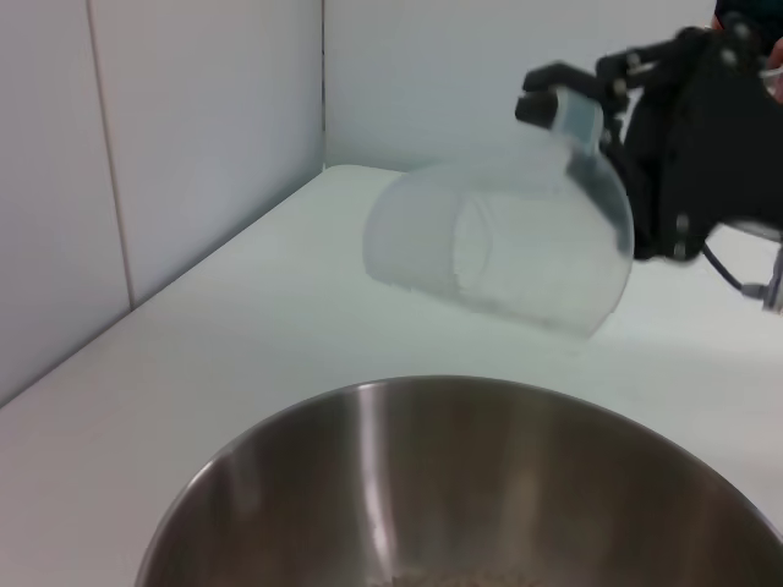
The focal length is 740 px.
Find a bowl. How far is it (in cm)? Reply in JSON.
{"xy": [417, 482], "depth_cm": 34.7}
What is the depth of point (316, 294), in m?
0.592
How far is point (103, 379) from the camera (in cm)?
48.5
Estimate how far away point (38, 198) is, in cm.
45.6
